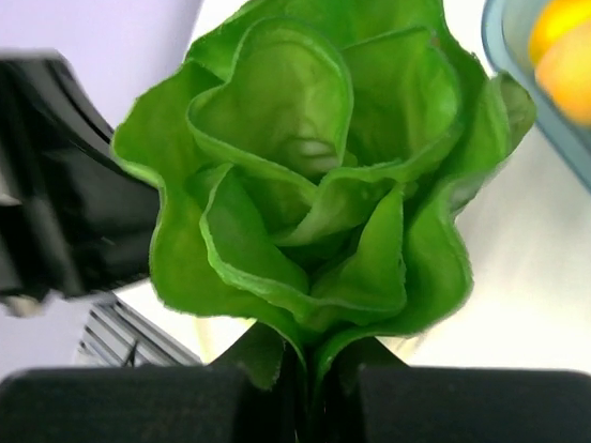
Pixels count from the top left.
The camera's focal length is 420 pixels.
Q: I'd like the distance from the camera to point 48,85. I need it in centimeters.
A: 16.8 centimeters
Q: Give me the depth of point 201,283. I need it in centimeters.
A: 9.7 centimeters
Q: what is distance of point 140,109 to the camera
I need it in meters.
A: 0.113 meters
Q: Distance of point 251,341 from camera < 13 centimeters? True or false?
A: true
